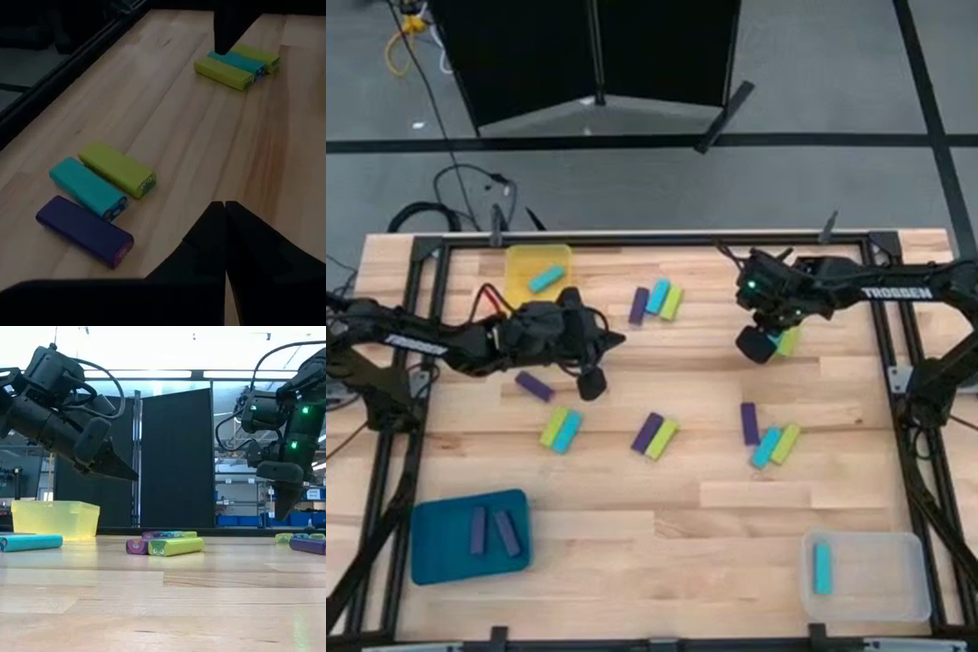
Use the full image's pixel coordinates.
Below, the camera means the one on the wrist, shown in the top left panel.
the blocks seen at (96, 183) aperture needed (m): 0.026
